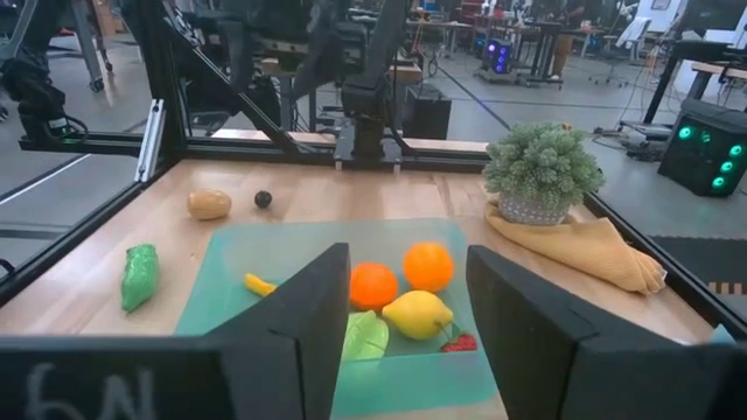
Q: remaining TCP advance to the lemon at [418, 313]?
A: approximately 185mm
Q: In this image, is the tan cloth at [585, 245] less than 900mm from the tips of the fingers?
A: yes
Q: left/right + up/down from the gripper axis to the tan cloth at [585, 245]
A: right: 255mm; down: 155mm
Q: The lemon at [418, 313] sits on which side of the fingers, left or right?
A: right
